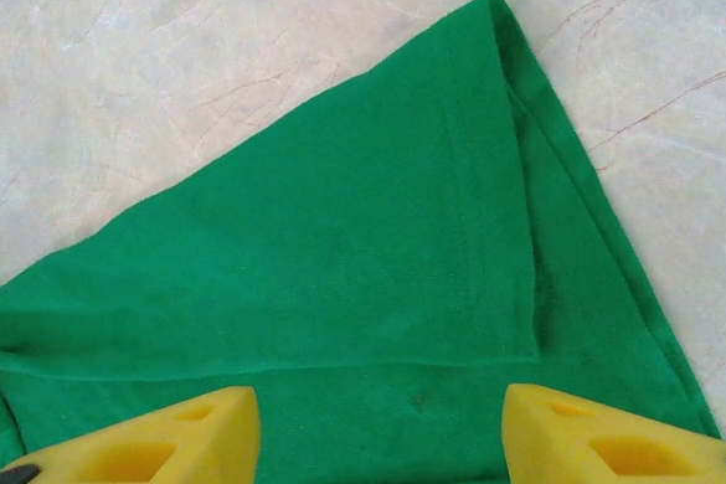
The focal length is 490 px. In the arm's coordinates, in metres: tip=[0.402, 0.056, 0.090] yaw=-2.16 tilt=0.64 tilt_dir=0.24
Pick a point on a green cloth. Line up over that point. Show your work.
Green cloth: at (411, 250)
Going straight down, the gripper lands at: (487, 327)
Offset right in the image ≈ -0.027 m
Offset up in the image ≈ 0.024 m
Image right, in the arm's axes = (cos(yaw), sin(yaw)) = (cos(-2.16), sin(-2.16)) = (-0.556, -0.831)
Image up, in the arm's axes = (-sin(yaw), cos(yaw)) = (0.831, -0.556)
Move = offset right × image right + offset up × image up = -0.027 × (-0.556, -0.831) + 0.024 × (0.831, -0.556) = (0.035, 0.009) m
Target = tip + move = (0.402, 0.056) + (0.035, 0.009) = (0.437, 0.065) m
Length of the move = √(0.035² + 0.009²) = 0.036 m
Lined up before moving (within 0.02 m)? 0.036 ≥ 0.02, so no
